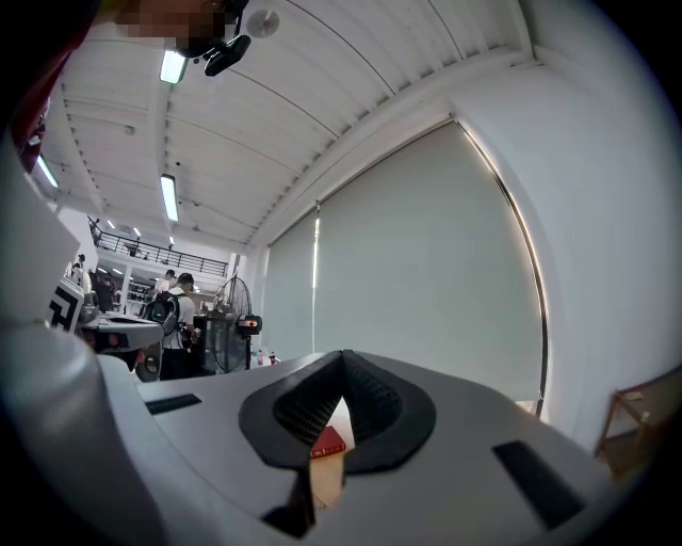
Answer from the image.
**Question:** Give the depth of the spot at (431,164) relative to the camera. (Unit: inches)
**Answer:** 39.6 in

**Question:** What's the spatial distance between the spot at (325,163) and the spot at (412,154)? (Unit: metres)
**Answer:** 0.950 m

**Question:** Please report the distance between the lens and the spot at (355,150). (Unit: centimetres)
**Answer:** 138.5 cm

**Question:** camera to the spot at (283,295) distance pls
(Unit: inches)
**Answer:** 89.5 in

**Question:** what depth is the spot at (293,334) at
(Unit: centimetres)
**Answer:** 191.5 cm

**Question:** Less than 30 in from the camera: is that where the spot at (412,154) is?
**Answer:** nope

